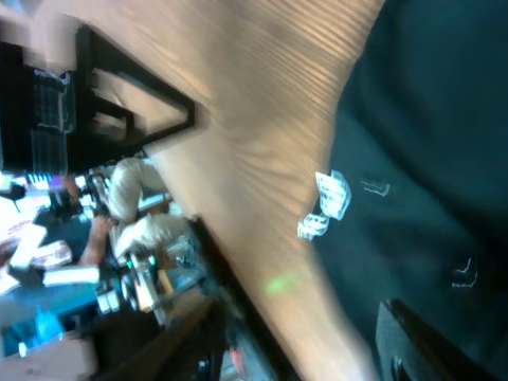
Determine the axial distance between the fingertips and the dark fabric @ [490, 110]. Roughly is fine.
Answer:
around 5 cm
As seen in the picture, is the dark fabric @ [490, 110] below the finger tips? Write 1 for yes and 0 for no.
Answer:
0
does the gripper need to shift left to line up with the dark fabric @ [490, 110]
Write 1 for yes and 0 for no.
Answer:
0
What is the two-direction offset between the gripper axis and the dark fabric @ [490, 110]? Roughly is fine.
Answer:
7 cm right and 5 cm up
